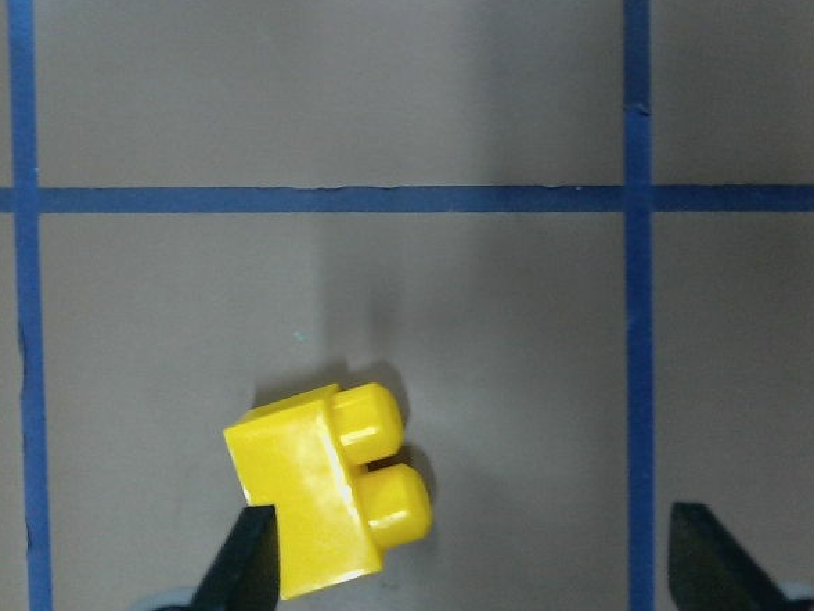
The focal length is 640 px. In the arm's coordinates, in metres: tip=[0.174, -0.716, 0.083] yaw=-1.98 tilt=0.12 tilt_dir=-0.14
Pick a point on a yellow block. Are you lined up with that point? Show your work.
Yellow block: pixel (305, 448)
Going straight down, the gripper lands at: (469, 432)
Offset right in the picture ≈ -0.056 m
Offset up in the picture ≈ 0.002 m
Picture right, in the arm's axes = (cos(yaw), sin(yaw)) = (cos(-1.98), sin(-1.98)) = (-0.398, -0.917)
Picture up, in the arm's axes = (-sin(yaw), cos(yaw)) = (0.917, -0.398)
Move = offset right · picture right + offset up · picture up = -0.056 · (-0.398, -0.917) + 0.002 · (0.917, -0.398) = (0.024, 0.051) m
New position = tip + move = (0.174, -0.716) + (0.024, 0.051) = (0.198, -0.665) m
Length of the move = √(0.024² + 0.051²) = 0.056 m
Lined up (within 0.02 m)? 0.056 ≥ 0.02, so no
